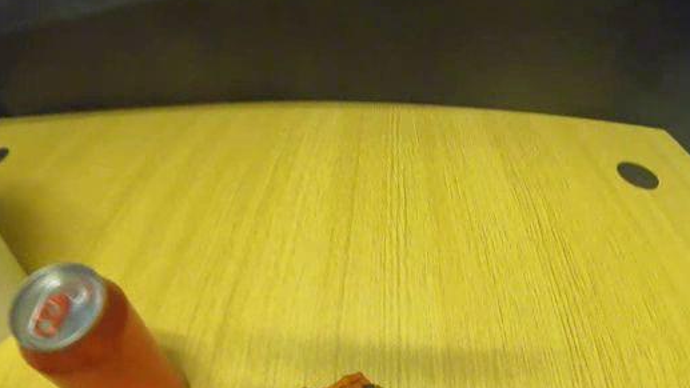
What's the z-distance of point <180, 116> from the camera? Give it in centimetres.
53.3
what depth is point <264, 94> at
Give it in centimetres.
54.3
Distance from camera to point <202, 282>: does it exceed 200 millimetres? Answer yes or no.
Yes
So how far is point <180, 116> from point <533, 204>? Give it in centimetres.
44.5
